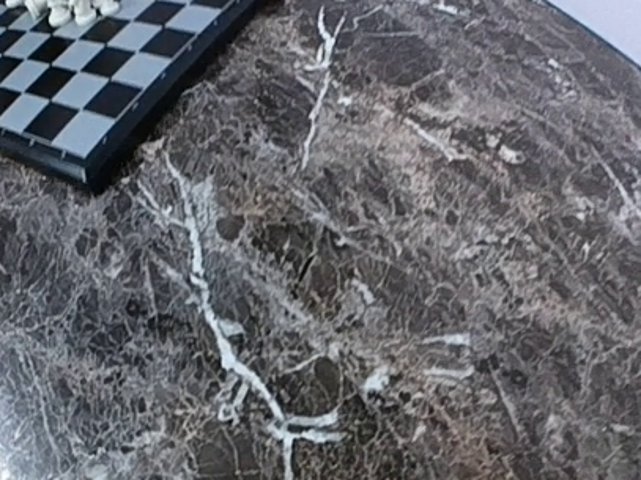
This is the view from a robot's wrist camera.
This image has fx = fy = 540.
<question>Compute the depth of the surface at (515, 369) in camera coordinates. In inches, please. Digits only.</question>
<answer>9.6</answer>
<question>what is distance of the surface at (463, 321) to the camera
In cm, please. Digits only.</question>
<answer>25.8</answer>
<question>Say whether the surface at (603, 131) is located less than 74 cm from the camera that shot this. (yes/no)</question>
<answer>Yes</answer>
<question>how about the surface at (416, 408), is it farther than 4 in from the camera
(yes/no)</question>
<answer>Yes</answer>
